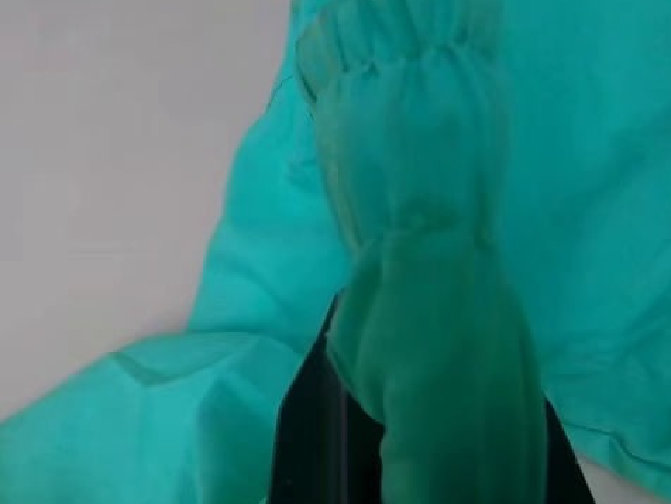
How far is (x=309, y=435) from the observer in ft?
0.210

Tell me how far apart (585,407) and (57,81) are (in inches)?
10.20

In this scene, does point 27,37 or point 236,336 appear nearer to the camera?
point 236,336

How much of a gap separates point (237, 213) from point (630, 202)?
125 millimetres

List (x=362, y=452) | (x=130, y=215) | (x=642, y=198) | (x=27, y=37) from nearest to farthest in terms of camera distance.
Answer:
(x=362, y=452) < (x=642, y=198) < (x=130, y=215) < (x=27, y=37)

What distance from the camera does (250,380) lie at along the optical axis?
0.162 m

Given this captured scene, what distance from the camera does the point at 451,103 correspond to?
6.3cm

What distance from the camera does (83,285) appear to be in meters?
0.219

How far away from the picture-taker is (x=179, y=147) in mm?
226

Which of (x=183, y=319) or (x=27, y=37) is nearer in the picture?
(x=183, y=319)

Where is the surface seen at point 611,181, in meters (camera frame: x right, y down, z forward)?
(0.084, -0.022, 0.168)

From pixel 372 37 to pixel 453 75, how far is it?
0.034ft

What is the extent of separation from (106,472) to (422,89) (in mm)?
170

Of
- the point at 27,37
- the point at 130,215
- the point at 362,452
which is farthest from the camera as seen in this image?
the point at 27,37

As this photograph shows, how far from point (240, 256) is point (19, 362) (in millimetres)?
107

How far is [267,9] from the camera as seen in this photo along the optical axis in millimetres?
230

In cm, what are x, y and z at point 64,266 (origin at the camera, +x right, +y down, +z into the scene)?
(-11.0, 0.6, 22.5)

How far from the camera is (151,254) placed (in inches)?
8.42

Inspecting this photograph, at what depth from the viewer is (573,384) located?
15.7cm

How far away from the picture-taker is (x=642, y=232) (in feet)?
0.538

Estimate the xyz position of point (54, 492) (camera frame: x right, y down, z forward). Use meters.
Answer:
(-0.095, 0.081, 0.184)

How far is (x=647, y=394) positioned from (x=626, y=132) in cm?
7.9
